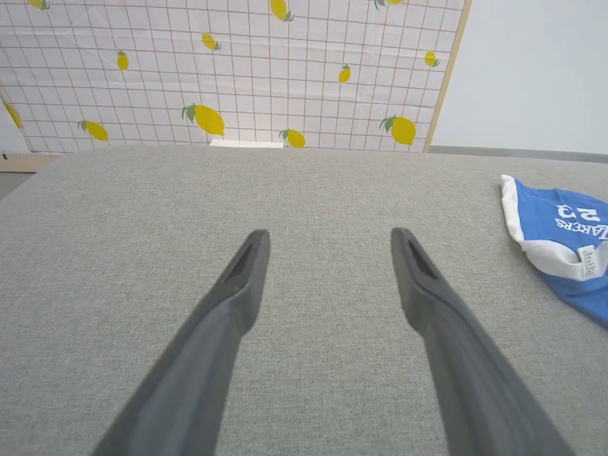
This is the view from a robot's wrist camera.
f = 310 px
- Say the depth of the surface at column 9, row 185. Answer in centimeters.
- I'd say 95.1 centimeters.
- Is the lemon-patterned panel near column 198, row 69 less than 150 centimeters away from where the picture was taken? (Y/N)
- Y
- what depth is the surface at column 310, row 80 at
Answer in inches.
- That's 33.1 inches.
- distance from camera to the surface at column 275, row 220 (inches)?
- Estimated at 12.0 inches.
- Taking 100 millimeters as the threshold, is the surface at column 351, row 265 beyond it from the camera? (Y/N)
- Y
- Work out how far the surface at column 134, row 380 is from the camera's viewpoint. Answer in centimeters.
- It's roughly 19.3 centimeters from the lens.
